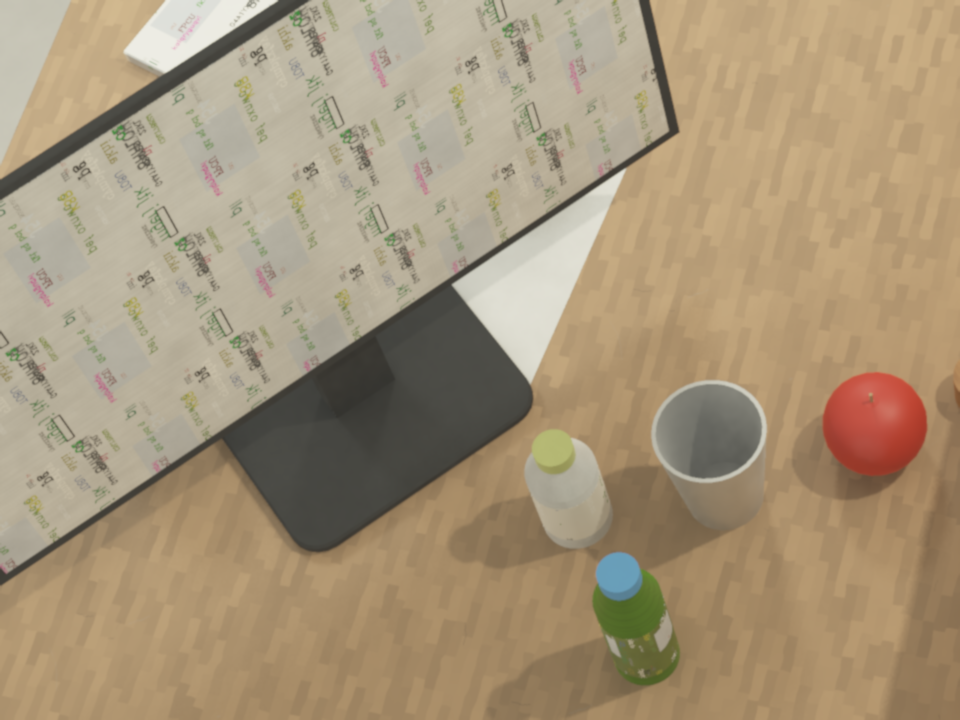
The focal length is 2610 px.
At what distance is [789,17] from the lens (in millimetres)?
2157

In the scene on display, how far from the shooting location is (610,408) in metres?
2.010

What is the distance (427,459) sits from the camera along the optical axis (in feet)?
6.585

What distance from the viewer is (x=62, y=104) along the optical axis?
2.262 m

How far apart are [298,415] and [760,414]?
0.390m

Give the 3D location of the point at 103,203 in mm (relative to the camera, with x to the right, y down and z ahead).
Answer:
(-243, -101, 1686)

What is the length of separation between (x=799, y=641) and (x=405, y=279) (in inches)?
15.47

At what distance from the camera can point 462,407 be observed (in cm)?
202.4

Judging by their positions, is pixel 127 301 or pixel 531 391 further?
pixel 531 391

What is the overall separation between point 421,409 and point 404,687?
22.8cm

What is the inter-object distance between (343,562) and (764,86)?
52.5 centimetres

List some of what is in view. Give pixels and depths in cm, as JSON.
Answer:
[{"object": "bottle", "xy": [568, 490], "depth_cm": 188.5}]

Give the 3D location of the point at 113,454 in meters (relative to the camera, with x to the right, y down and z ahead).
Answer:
(-0.266, 0.068, 1.889)

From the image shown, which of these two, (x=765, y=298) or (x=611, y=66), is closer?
(x=611, y=66)

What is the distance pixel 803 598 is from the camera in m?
1.901

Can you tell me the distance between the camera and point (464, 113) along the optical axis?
6.020 ft

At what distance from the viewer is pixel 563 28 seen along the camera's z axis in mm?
1830
